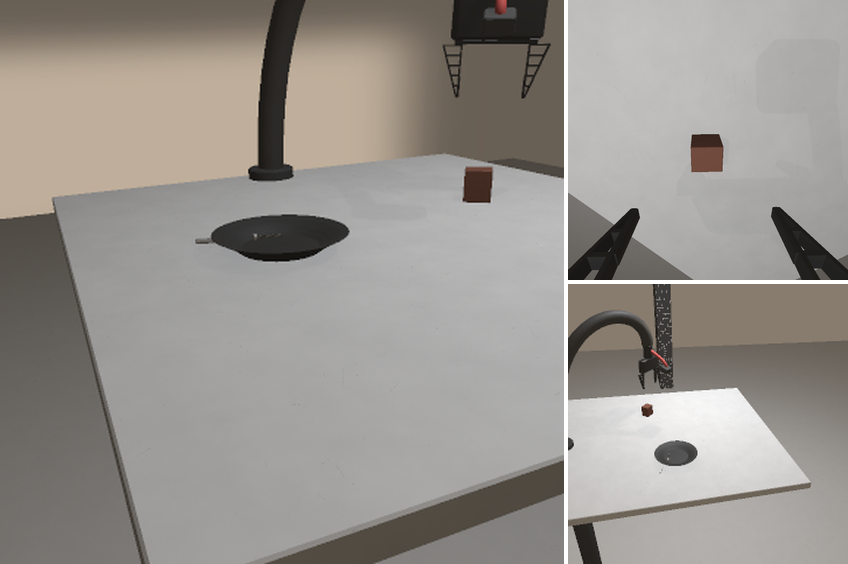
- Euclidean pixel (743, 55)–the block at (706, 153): 5.4 inches
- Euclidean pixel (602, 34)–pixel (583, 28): 0.9 inches
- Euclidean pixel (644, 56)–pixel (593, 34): 2.5 inches
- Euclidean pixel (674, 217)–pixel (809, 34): 14.0 inches
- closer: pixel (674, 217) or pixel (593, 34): pixel (593, 34)
